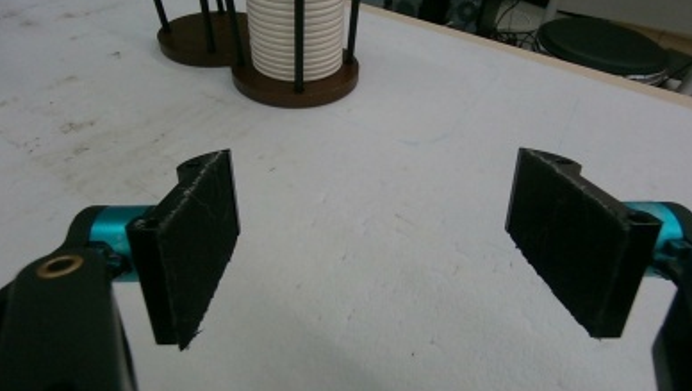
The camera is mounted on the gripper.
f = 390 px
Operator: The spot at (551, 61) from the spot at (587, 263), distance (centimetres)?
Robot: Best guess: 36.7 cm.
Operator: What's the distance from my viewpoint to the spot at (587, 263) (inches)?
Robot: 3.1 in from the camera.
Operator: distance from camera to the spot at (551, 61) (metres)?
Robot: Approximately 0.380 m.
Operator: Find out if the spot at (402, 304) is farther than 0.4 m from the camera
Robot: no
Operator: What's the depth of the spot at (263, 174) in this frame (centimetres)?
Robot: Close to 24.1 cm.
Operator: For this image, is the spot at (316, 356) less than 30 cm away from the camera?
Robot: yes
